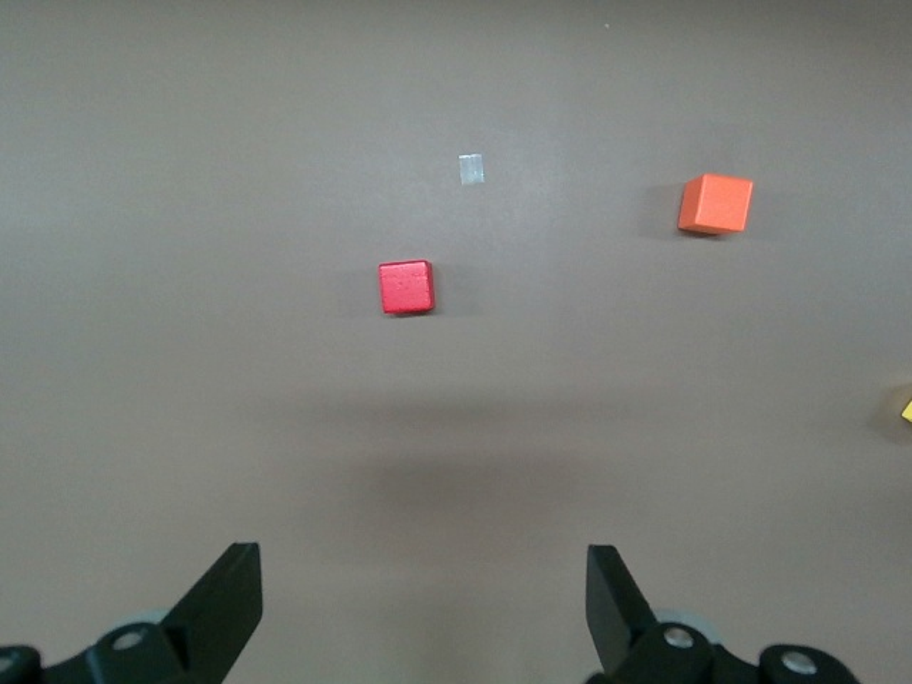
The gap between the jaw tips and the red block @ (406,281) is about 15.8 inches.
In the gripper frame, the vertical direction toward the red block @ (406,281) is up.
